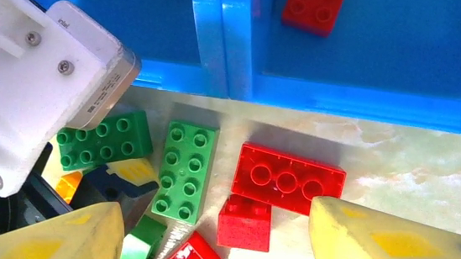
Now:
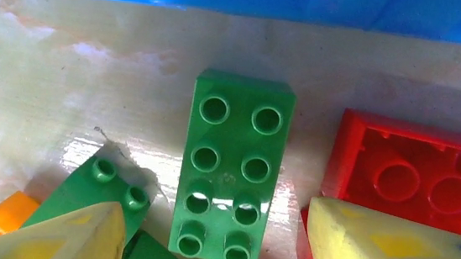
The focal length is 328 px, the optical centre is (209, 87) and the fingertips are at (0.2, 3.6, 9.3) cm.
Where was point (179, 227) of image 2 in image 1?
[157, 196]
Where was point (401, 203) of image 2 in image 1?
[265, 187]
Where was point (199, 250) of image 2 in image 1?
[166, 209]
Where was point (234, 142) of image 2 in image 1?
[185, 151]
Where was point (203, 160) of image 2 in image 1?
[170, 159]
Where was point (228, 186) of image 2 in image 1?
[182, 174]
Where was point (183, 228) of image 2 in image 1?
[159, 197]
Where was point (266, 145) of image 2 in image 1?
[199, 153]
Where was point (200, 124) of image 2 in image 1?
[170, 141]
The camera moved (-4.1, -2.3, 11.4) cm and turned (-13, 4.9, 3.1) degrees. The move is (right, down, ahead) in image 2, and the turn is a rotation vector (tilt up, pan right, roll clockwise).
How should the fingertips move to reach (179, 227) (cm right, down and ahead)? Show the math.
Match in image 1: (157, 196)
Lens distortion: small
Corrected for the turn = (157, 196) rotated by (13, -4.9, -3.1) degrees = (135, 122)
Parallax in y = 122 - 227 = -105 px
Pixels from centre = 122 - 87 = 35 px
Depth = (focal length * move down - pixels from centre * move ahead) / parallax = (328 * (-2.3) - 35 * 11.4) / (-105) = (-754.4 - 399) / (-105) = -1153.4 / (-105) = 11.0 cm
Right of the camera = (x - centre x) * depth / focal length = (179 - 209) * 11.0 / 328 = -1.0 cm
Down from the camera = (y - centre y) * depth / focal length = (227 - 87) * 11.0 / 328 = 4.7 cm
Offset = (right, down, depth) - fingertips = (-1.0, 4.7, 11.0) - (0.2, 3.6, 9.3) = (-1.2, 1.1, 1.7) cm
Between the fingers? maybe
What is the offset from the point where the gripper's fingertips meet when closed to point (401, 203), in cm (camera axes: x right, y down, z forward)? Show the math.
Match in image 1: (265, 187)
Lens distortion: small
Corrected for the turn = (265, 187) rotated by (13, -4.9, -3.1) degrees = (238, 107)
Parallax in x = 238 - 401 = -163 px
Pixels from centre = 238 - 209 = 29 px
Depth = (focal length * move right - pixels from centre * move ahead) / parallax = (328 * (-4.1) - 29 * 11.4) / (-163) = (-1344.8 - 330.6) / (-163) = -1675.4 / (-163) = 10.3 cm
Right of the camera ≈ 6.2 cm
Down from the camera ≈ 3.7 cm
Offset = (right, down, depth) - fingertips = (6.2, 3.7, 10.3) - (0.2, 3.6, 9.3) = (6.0, 0.1, 1.0) cm
Between the fingers? no
